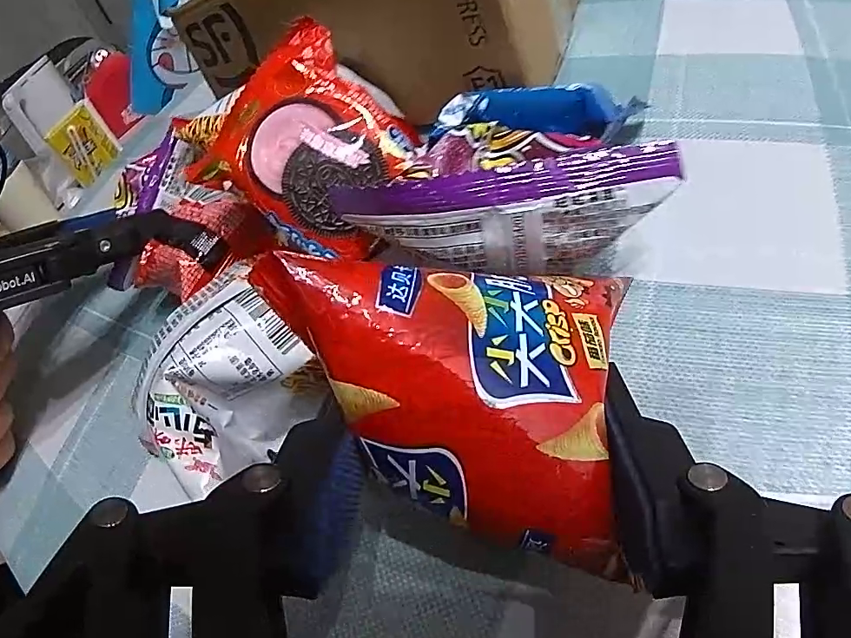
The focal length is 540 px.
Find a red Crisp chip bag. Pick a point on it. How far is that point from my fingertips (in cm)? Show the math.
Where the fingertips would meet: pixel (486, 394), depth: about 12.9 cm
Red Crisp chip bag: pixel (468, 388), depth: about 8.9 cm
Ahead = object depth - fingertip depth = 8.9 - 12.9 = -4.0 cm
Right of the fingertips: about -0.3 cm
Down from the fingertips: about -1.2 cm
Total distance = sqrt(ahead^2 + right^2 + down^2) = sqrt((-4.0)^2 + (-0.3)^2 + (-1.2)^2) = 4.2 cm
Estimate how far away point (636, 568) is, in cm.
7.0
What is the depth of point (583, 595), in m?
0.104
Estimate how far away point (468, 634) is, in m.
0.105
